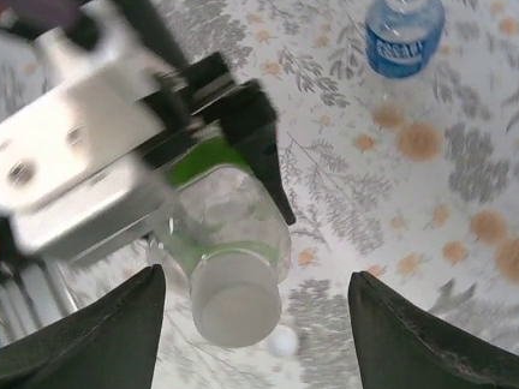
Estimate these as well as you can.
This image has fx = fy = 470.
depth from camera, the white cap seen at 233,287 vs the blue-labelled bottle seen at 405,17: closer
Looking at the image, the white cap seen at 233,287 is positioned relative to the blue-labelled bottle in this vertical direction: down.
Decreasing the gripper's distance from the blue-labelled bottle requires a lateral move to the right.
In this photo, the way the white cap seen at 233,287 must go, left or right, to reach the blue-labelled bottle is right.
